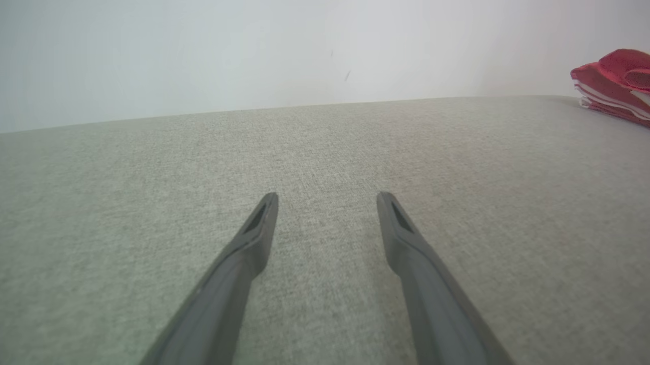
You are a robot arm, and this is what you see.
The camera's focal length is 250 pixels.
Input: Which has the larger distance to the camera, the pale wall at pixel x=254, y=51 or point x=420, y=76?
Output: Point x=420, y=76
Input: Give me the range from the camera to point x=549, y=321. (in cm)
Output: 8.5 cm
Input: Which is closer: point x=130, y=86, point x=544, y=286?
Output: Point x=544, y=286
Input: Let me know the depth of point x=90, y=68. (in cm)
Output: 33.4 cm
